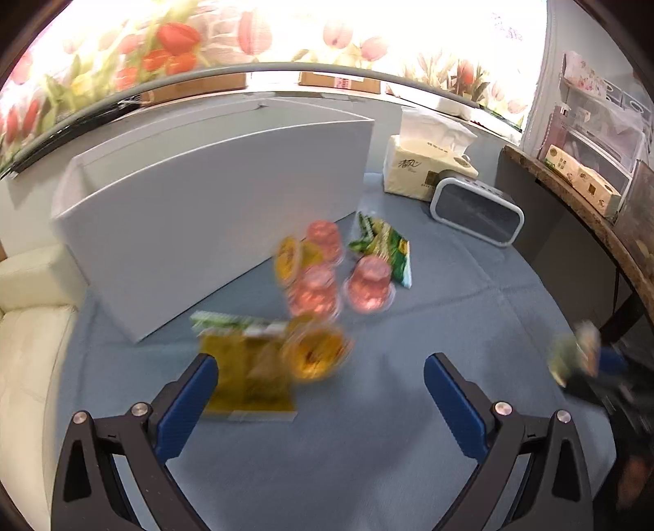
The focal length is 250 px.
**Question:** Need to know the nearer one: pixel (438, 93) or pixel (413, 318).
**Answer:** pixel (413, 318)

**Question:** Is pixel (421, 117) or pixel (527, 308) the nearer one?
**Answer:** pixel (527, 308)

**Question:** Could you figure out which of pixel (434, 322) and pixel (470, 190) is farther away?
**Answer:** pixel (470, 190)

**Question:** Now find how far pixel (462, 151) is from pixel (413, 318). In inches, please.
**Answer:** 11.9 inches

